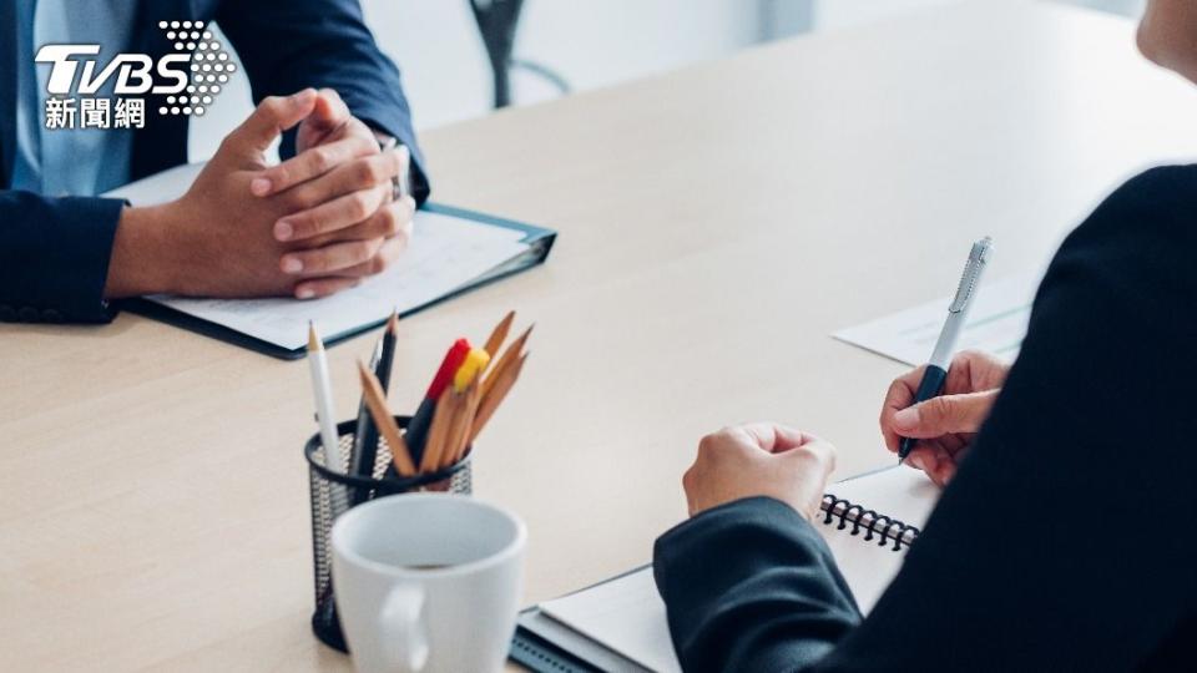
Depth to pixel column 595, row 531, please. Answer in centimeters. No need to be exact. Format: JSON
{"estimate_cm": 148}

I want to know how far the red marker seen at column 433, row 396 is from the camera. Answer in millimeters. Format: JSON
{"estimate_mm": 1309}

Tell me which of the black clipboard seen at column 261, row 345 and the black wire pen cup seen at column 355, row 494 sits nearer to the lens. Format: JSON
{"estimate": "black wire pen cup"}

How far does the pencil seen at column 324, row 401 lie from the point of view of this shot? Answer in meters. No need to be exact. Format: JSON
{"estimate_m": 1.32}

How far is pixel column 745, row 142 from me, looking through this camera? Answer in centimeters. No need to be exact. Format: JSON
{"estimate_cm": 221}

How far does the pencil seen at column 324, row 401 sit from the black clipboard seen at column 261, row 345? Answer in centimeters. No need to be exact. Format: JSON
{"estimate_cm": 44}

